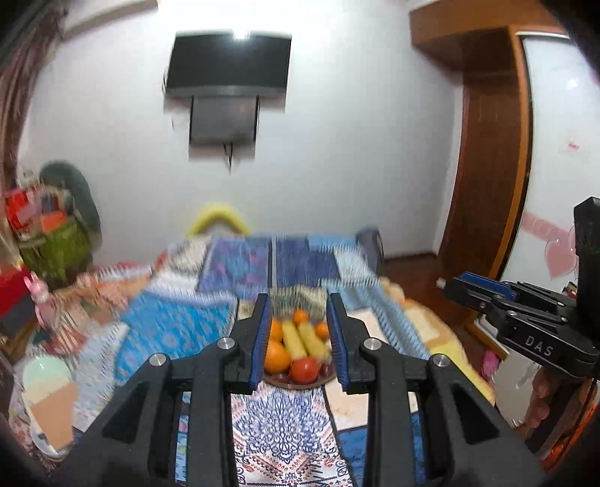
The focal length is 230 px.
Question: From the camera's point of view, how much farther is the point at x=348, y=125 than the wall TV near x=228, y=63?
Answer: Close to 0.44 m.

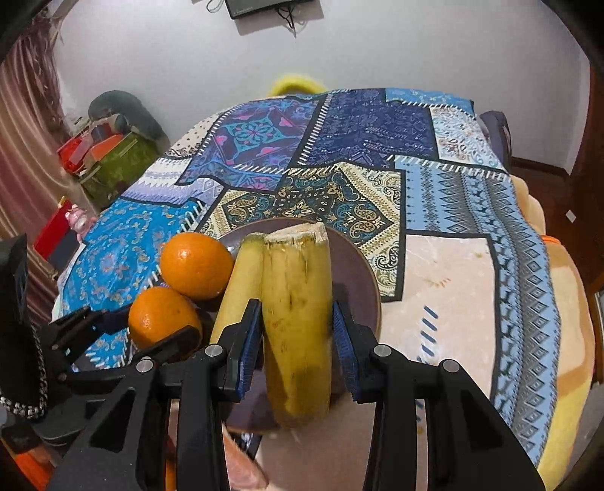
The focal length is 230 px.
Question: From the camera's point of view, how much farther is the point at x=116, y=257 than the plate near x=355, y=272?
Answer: Close to 0.08 m.

